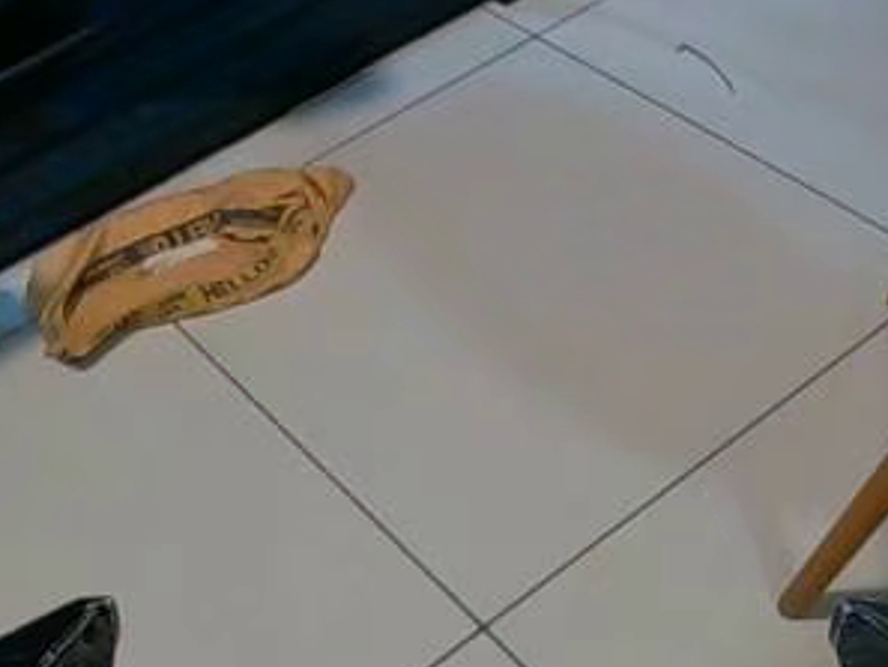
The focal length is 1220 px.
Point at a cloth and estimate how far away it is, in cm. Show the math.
Pixel: (225, 243)
Edge pixels: (35, 312), (351, 194)
Apparent size = √((351 − 35)² + (312 − 194)²) = 337 px
Actual size ≈ 34.7 cm
Depth = focal length × actual size / apparent size = 1220 × 34.7 / 337 = 125.6 cm
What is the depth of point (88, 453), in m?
1.09
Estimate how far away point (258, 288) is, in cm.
120.3
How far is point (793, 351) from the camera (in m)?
1.09
